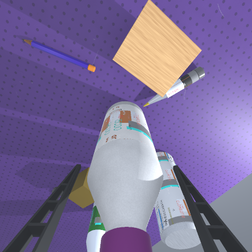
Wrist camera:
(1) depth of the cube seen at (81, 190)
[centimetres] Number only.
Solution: 25.3
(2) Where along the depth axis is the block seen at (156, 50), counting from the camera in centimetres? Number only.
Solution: 12.2
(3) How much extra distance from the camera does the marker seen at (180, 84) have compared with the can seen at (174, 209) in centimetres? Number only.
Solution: 3.0
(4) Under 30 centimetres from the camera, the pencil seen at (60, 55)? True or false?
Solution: true
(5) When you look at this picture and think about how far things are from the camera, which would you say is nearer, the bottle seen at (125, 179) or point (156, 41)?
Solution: bottle seen at (125, 179)
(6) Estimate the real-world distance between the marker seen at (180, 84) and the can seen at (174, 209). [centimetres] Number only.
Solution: 16.2
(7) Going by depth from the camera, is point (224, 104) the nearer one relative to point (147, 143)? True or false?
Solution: false
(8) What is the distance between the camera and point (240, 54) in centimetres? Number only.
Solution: 19.7
